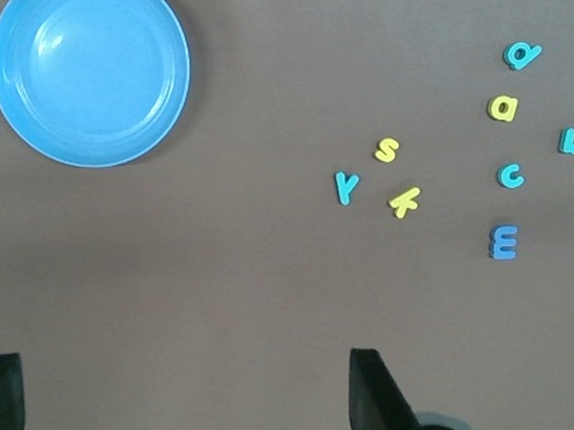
How far left or right, up or down, and forward or back must the fingertips move to reach the blue plate @ (87, 54)? Tell me briefly.
Answer:
Approximately 128 mm left, 126 mm up and 405 mm forward.
